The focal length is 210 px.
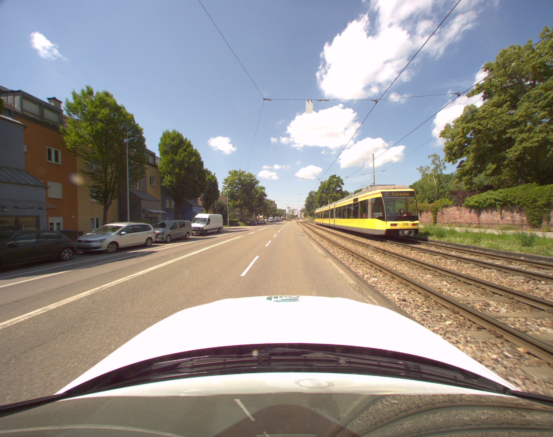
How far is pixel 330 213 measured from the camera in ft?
89.9

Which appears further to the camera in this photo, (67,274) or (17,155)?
(17,155)

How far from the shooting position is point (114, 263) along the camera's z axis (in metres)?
8.00

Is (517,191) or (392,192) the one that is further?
(517,191)

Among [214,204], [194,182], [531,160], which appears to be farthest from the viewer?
[214,204]

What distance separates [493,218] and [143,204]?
105 feet

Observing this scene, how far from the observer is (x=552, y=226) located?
12.4 m

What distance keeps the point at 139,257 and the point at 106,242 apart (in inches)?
165

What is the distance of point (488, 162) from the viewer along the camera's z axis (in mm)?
16465

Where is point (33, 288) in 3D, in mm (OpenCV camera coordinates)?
(-6016, 1708, 5038)

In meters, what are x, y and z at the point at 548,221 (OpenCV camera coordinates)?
(16.31, 0.26, 12.59)

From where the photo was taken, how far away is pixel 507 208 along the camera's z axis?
1489 centimetres

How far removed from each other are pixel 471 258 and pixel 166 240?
62.5 feet

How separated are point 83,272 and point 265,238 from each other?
35.9 ft

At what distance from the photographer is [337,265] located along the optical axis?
6.78 metres

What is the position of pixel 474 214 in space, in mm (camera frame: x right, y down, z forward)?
(16269, -198, 17324)

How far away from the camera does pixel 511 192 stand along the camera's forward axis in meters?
14.4

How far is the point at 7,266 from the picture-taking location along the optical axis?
7670mm

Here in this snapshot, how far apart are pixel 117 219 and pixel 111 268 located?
753 inches

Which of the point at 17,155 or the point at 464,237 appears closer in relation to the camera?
the point at 464,237

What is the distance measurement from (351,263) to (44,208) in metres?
19.1

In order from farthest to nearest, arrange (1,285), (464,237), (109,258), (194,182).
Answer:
(194,182) → (464,237) → (109,258) → (1,285)

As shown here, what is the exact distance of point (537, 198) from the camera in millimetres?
12780
